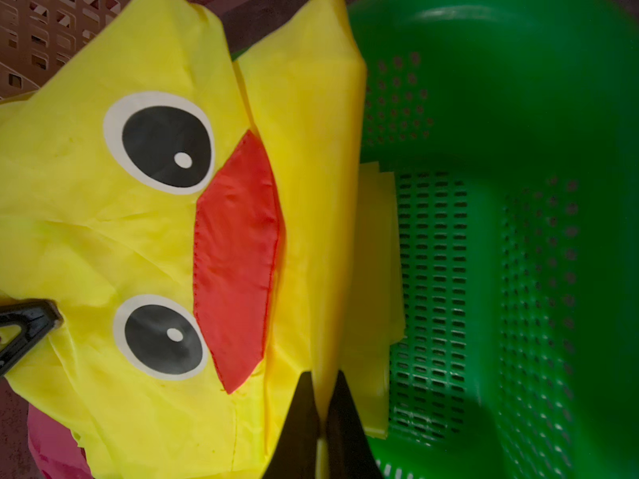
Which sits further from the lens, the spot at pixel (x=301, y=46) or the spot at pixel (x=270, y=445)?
The spot at pixel (x=270, y=445)
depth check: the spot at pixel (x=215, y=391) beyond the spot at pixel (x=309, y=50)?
Yes
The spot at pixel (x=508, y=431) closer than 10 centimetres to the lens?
No
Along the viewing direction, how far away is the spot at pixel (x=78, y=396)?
About 18.1 centimetres
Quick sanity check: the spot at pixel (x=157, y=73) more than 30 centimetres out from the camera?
No
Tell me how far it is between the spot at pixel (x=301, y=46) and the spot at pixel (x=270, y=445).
About 18.0 centimetres
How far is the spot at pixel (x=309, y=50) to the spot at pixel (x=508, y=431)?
About 19.8 centimetres
